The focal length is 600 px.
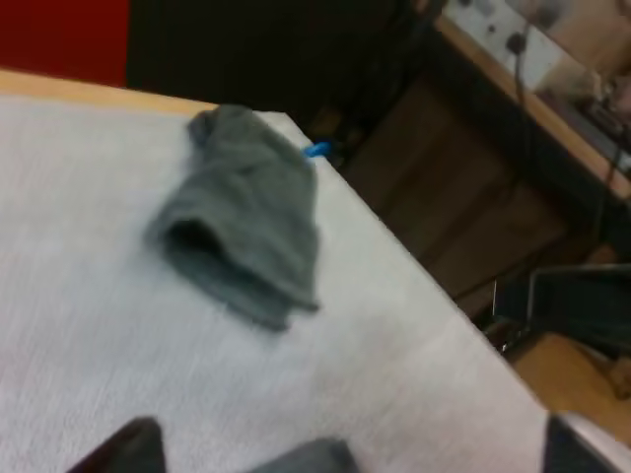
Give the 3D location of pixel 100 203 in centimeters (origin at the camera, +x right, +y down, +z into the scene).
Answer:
(-15.8, -3.0, 41.7)

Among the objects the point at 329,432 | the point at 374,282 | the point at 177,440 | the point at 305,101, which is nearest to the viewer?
the point at 177,440

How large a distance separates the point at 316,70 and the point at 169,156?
2.193 ft

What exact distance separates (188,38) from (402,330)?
621 mm

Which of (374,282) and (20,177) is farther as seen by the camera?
(374,282)

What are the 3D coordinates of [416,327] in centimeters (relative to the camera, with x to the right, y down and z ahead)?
(7.7, 7.0, 52.3)

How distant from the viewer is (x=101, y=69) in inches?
33.73

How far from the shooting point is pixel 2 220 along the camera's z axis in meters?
0.360

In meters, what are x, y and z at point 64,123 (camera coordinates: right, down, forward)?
(-0.201, -0.095, 0.462)

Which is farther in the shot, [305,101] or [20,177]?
[305,101]

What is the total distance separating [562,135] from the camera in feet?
3.450

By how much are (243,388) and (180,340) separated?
0.048m

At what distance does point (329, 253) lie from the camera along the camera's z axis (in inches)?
21.12

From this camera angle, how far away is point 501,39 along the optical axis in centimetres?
110.1

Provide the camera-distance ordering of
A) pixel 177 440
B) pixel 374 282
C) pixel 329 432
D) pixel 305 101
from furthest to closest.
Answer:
pixel 305 101 > pixel 374 282 > pixel 329 432 > pixel 177 440

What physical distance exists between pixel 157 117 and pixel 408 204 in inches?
34.19

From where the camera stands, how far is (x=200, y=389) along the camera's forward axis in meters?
0.348

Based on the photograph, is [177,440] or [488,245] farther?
[488,245]

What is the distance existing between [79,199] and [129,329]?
4.43 inches

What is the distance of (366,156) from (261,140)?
85.8 centimetres

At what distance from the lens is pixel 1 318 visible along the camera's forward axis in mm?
313

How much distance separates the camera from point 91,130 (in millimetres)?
475

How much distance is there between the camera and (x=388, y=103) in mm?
1325
